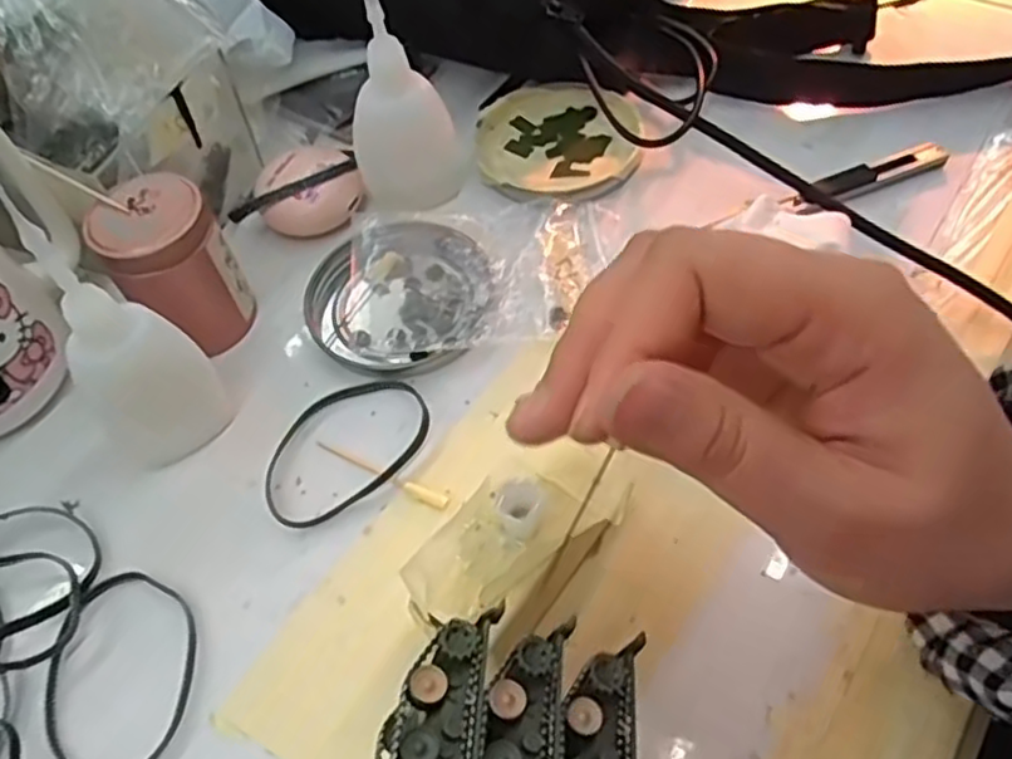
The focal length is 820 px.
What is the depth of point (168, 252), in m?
0.311
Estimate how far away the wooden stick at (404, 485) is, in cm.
30.8
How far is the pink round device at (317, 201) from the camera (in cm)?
38.1
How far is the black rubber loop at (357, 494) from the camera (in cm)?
31.5
